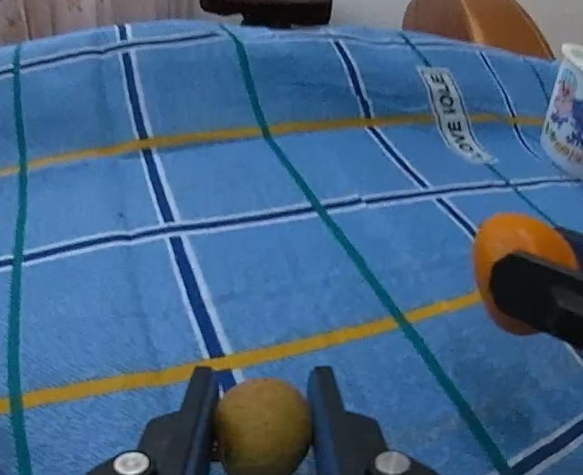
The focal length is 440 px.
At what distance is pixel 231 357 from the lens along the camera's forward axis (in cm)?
15.6

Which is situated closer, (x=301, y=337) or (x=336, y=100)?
(x=301, y=337)

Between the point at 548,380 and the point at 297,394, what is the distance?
0.124 meters

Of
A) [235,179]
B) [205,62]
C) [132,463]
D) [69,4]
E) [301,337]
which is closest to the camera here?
[132,463]

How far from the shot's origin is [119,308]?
6.58 inches

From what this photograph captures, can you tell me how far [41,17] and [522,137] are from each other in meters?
1.360

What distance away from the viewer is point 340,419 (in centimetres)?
9.2

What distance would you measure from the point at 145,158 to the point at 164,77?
2.41 inches

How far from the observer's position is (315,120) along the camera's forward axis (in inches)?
11.60

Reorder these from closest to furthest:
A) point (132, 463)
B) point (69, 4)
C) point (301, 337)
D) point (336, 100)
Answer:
point (132, 463) → point (301, 337) → point (336, 100) → point (69, 4)

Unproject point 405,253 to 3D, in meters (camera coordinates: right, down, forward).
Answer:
(0.057, 0.007, 0.213)

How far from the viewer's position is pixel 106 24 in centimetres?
150.9

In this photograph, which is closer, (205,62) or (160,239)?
(160,239)

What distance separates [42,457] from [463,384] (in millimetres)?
157

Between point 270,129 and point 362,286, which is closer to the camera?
point 362,286

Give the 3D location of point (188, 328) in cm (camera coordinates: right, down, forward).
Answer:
(-4.0, 3.5, 16.4)

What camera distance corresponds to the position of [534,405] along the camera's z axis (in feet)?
0.493

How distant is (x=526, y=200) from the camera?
27.3cm

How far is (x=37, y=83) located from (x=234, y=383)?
23.3 cm

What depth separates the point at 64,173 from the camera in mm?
232

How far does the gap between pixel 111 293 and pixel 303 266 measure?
0.278 ft

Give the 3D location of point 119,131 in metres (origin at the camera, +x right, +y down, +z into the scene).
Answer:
(-0.106, -0.067, 0.254)

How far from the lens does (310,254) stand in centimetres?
20.5
